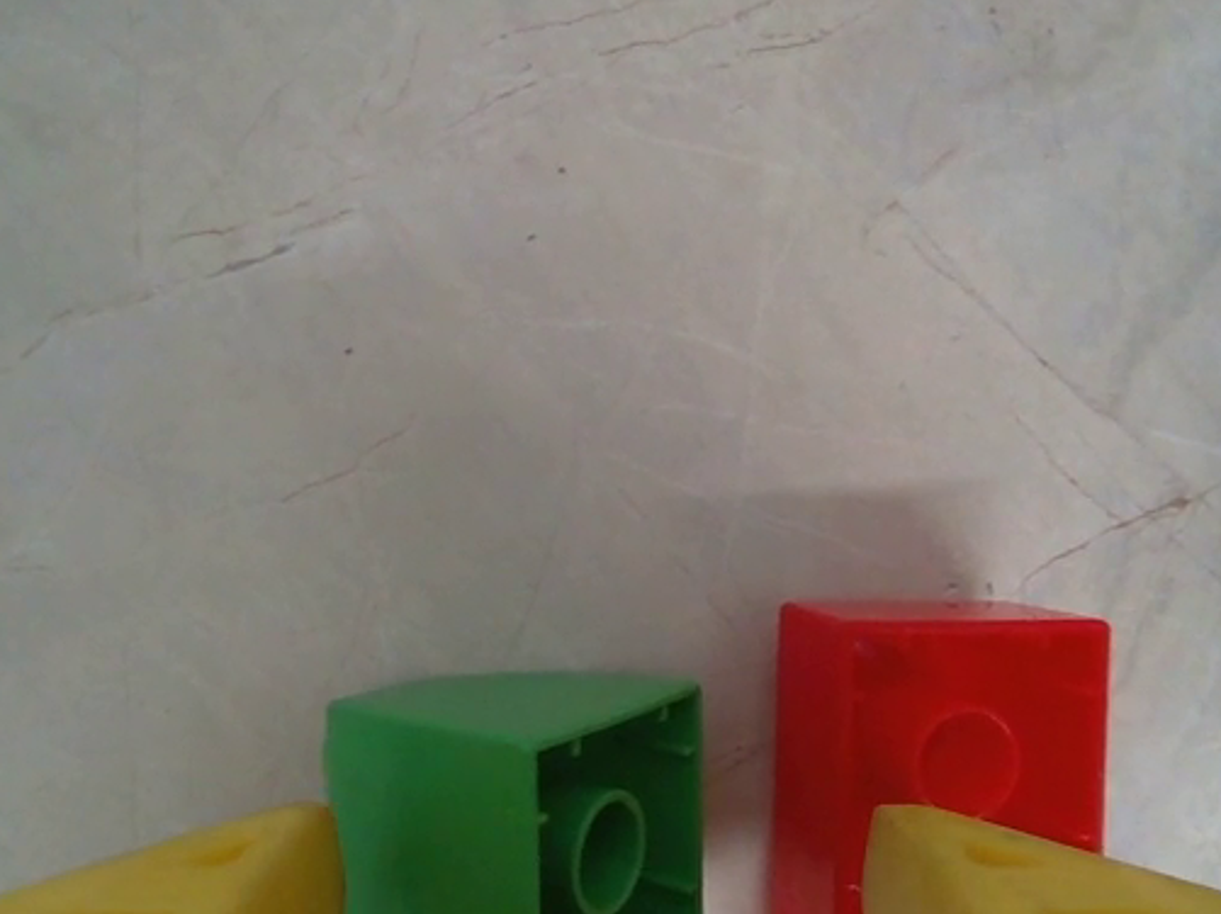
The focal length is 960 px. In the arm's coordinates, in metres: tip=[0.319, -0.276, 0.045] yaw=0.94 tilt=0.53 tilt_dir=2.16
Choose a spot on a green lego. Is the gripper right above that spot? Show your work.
Green lego: pixel (516, 810)
Where the gripper would land: (598, 850)
Gap right in the picture ~ -0.009 m
Gap up in the picture ~ 0.006 m
Picture right, in the arm's axes = (cos(yaw), sin(yaw)) = (cos(0.94), sin(0.94)) = (0.590, 0.808)
Picture up, in the arm's axes = (-sin(yaw), cos(yaw)) = (-0.808, 0.590)
Move = gap right * picture right + gap up * picture up = -0.009 * (0.590, 0.808) + 0.006 * (-0.808, 0.590) = (-0.010, -0.004) m
Goal = tip + move = (0.319, -0.276) + (-0.010, -0.004) = (0.309, -0.280) m
Length of the move = sqrt((-0.010)**2 + (-0.004)**2) = 0.011 m
Lined up (within 0.02 m)? 0.011 < 0.02, so yes
